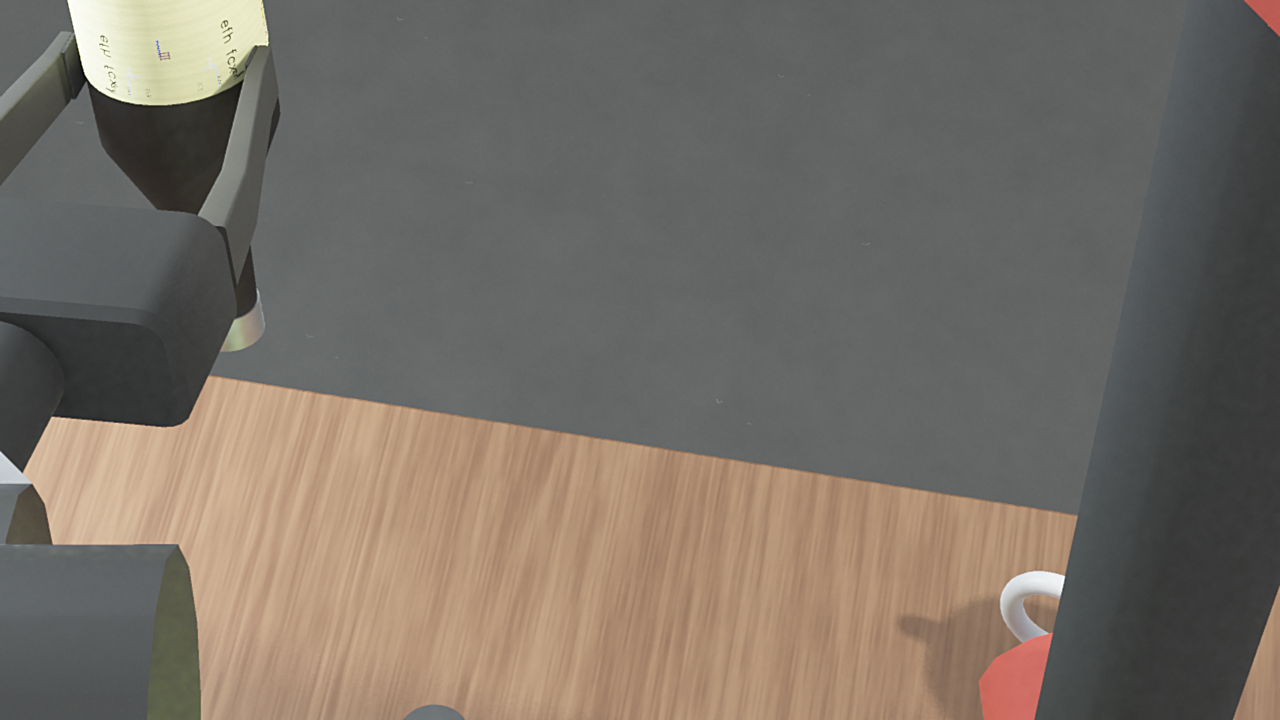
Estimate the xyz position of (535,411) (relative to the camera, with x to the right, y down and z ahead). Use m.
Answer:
(-0.076, 0.038, 2.087)

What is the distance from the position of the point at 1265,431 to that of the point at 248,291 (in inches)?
21.79

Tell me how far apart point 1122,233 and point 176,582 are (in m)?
1.51

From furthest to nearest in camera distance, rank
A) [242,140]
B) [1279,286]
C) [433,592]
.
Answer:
1. [433,592]
2. [242,140]
3. [1279,286]

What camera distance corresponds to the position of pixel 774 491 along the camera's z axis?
133.4cm

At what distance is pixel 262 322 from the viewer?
1.27m

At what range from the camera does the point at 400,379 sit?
2100 millimetres

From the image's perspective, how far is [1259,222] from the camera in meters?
0.74

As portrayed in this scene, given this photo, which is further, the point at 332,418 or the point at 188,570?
the point at 332,418

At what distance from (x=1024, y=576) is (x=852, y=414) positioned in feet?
2.83

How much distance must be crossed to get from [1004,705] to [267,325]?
1.10 meters

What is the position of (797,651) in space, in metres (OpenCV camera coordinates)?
(0.071, 0.131, 1.289)

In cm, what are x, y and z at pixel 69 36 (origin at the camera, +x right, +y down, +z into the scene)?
(-23.2, -13.2, 116.6)

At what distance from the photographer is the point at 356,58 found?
7.419ft

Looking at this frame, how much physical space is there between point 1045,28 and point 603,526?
1083 millimetres

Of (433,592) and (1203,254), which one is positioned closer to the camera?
(1203,254)

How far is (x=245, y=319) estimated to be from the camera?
1254 millimetres

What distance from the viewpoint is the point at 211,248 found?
1042 millimetres

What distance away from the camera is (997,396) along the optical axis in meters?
2.10

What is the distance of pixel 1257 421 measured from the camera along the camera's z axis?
2.690 feet

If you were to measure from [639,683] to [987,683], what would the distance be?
201 millimetres

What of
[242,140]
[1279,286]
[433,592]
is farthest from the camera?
[433,592]
